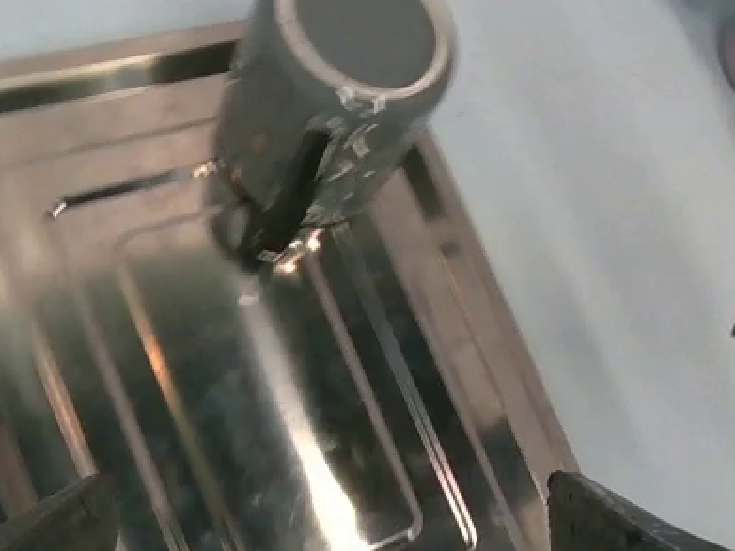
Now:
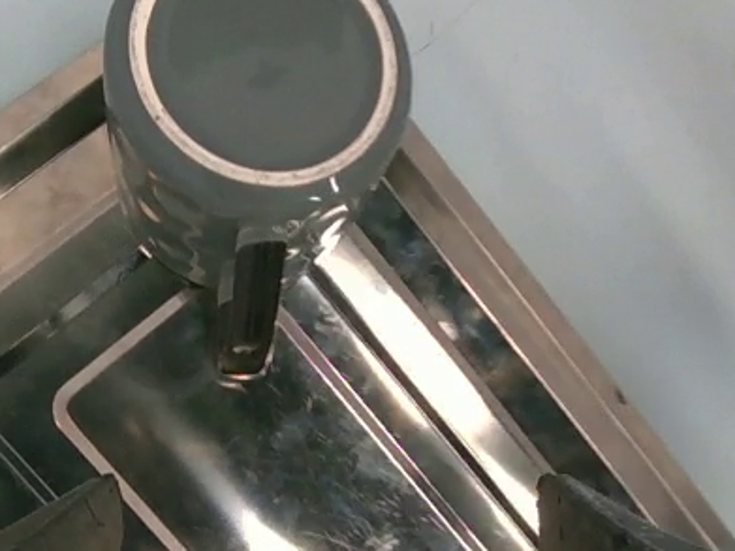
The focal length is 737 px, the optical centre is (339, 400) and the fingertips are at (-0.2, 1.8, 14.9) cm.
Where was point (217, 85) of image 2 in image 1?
[330, 20]
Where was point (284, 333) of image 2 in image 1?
[302, 260]
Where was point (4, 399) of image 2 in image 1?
[80, 221]
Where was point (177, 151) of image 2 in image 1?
[293, 47]
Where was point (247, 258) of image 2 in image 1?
[306, 146]
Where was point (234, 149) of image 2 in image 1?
[331, 55]
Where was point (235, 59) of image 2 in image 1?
[347, 10]
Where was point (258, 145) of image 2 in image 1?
[344, 63]
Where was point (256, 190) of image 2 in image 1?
[335, 89]
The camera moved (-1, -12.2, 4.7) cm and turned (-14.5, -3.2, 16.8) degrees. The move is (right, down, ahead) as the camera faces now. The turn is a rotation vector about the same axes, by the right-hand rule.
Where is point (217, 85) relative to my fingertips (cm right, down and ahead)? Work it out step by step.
Same point in image 1: (330, 20)
Lens distortion: small
Without the rotation = (330, 20) rotated by (14.5, 3.2, -16.8) degrees = (213, -236)
Disparity in y = -236 - 85 = -321 px
Pixels from centre = -236 - 400 = -636 px
Depth = (focal length · move down - pixels from centre · move ahead) / disparity = (737 · (-12.2) - (-636) · 4.7) / (-321) = (-8991.4 - (-2989.2)) / (-321) = -6002.2 / (-321) = 18.7 cm
Right of the camera = (x - centre x) · depth / focal length = (217 - 339) · 18.7 / 737 = -3.1 cm
Down from the camera = (y - centre y) · depth / focal length = (85 - 400) · 18.7 / 737 = -8.0 cm
Offset = (right, down, depth) - fingertips = (-3.1, -8.0, 18.7) - (-0.2, 1.8, 14.9) = (-2.9, -9.8, 3.8) cm
Between the fingers? no
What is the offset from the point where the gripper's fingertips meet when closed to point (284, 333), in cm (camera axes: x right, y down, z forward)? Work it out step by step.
Same point in image 1: (302, 260)
Lens distortion: small
Without the rotation = (302, 260) rotated by (14.5, 3.2, -16.8) degrees = (271, 68)
Disparity in y = 68 - 333 = -265 px
Pixels from centre = 68 - 400 = -332 px
Depth = (focal length · move down - pixels from centre · move ahead) / disparity = (737 · (-12.2) - (-332) · 4.7) / (-265) = (-8991.4 - (-1560.4)) / (-265) = -7431 / (-265) = 28.0 cm
Right of the camera = (x - centre x) · depth / focal length = (284 - 339) · 28.0 / 737 = -2.1 cm
Down from the camera = (y - centre y) · depth / focal length = (333 - 400) · 28.0 / 737 = -2.5 cm
Offset = (right, down, depth) - fingertips = (-2.1, -2.5, 28.0) - (-0.2, 1.8, 14.9) = (-1.9, -4.3, 13.1) cm
Between the fingers? no
